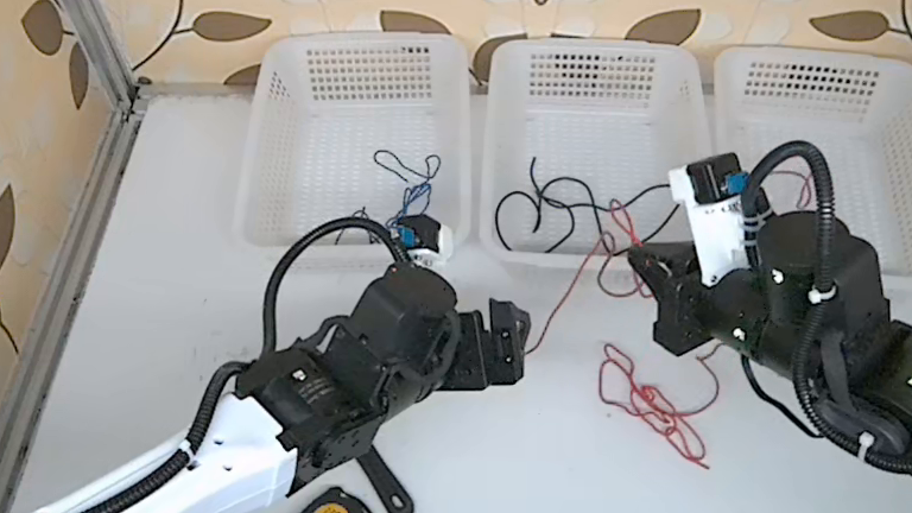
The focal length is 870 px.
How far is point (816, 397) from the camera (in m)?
0.577
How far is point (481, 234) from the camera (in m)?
0.954
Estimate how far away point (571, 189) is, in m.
1.117
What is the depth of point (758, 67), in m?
1.131
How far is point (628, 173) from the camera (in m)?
1.134
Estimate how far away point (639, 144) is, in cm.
116.6
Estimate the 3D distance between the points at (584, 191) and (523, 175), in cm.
8.1
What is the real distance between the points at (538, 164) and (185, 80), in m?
0.530
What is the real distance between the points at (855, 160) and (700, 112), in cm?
24.6
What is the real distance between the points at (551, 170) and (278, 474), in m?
0.669
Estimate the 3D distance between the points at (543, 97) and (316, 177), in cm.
31.8
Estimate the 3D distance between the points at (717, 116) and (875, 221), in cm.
23.9
